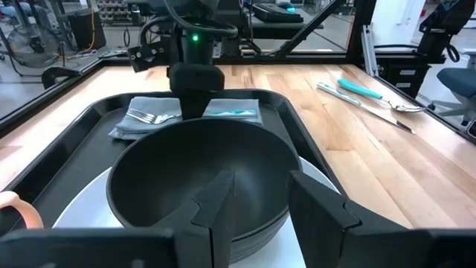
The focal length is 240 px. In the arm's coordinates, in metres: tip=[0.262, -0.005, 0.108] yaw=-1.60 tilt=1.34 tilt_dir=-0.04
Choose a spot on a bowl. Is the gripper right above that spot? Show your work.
Bowl: pixel (201, 167)
Going straight down, the gripper lands: below the picture
Offset right in the picture: about -0.053 m
Offset up in the picture: about 0.122 m
Picture right, in the arm's axes = (cos(yaw), sin(yaw)) = (cos(-1.60), sin(-1.60)) = (-0.029, -1.000)
Picture up, in the arm's axes = (-sin(yaw), cos(yaw)) = (1.000, -0.029)
Move = offset right * picture right + offset up * picture up = -0.053 * (-0.029, -1.000) + 0.122 * (1.000, -0.029) = (0.124, 0.049) m
New position = tip + move = (0.262, -0.005) + (0.124, 0.049) = (0.386, 0.044) m
Distance to move = sqrt(0.124^2 + 0.049^2) = 0.133 m
Lined up (within 0.02 m)? 0.133 >= 0.02, so no
